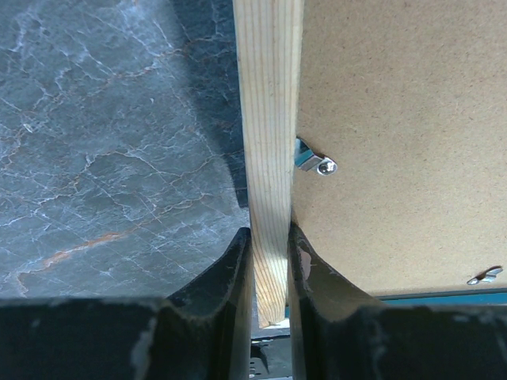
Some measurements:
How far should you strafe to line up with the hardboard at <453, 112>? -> Right 0.059 m
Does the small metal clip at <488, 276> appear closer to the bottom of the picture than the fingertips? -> Yes
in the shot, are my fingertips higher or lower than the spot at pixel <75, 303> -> Higher
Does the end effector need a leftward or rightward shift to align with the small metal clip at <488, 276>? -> Right
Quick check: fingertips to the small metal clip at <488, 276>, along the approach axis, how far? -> 0.006 m
